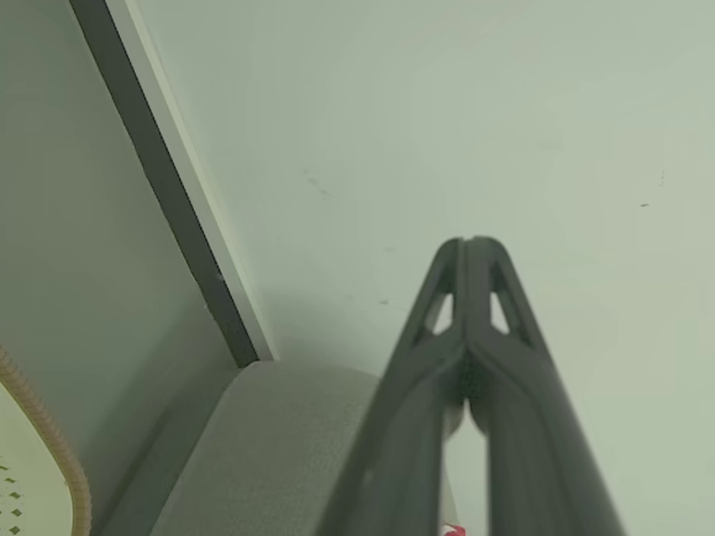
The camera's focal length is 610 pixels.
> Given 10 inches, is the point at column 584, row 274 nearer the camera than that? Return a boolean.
false
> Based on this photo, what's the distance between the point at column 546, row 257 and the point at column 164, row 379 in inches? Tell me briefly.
roughly 20.3 inches
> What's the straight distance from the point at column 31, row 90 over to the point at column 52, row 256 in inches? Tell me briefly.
approx 6.5 inches
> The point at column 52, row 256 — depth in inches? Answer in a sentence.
I'd estimate 26.0 inches.
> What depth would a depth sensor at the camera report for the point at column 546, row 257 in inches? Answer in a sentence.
I'd say 28.2 inches.
